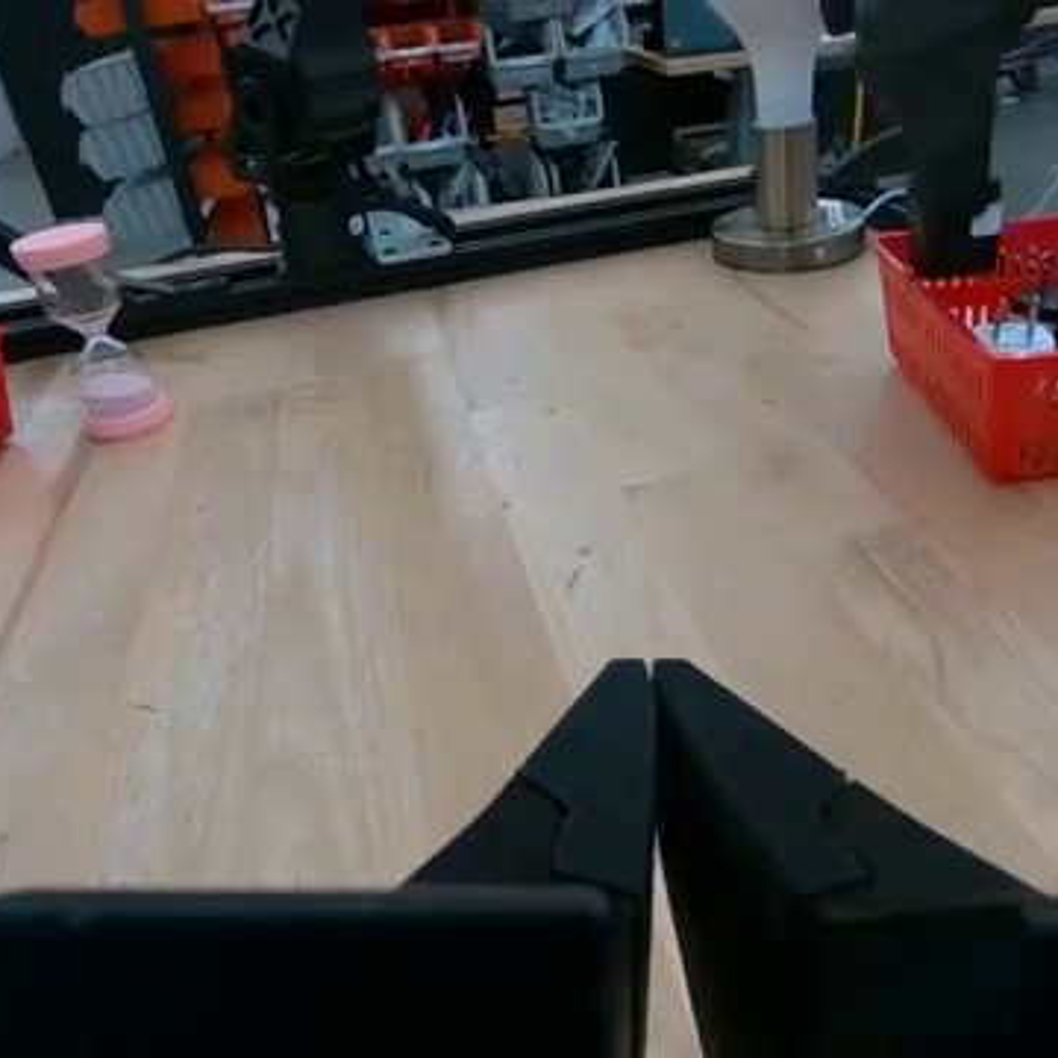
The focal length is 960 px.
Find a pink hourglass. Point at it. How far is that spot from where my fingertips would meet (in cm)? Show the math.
Where the fingertips would meet: at (647, 696), depth ~ 10.9 cm
Pink hourglass: at (63, 254), depth ~ 44.2 cm
Ahead = object depth - fingertip depth = 44.2 - 10.9 = 33.3 cm
Right of the fingertips ~ -24.0 cm
Down from the fingertips ~ -14.9 cm
Total distance = sqrt(ahead**2 + right**2 + down**2) = sqrt(33.3**2 + (-24.0)**2 + (-14.9)**2) = 43.7 cm
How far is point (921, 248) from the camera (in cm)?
39.0
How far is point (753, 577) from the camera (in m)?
0.328
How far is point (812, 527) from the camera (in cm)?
34.8
